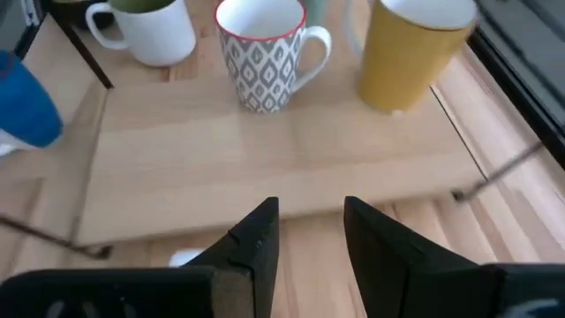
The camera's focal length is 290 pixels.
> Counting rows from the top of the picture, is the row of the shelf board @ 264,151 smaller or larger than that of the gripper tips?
smaller
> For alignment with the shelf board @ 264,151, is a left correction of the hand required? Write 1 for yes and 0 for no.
1
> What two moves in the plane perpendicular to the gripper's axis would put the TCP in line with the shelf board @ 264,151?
37 millimetres to the left, 46 millimetres down
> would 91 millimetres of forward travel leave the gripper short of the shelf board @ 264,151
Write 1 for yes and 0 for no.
1
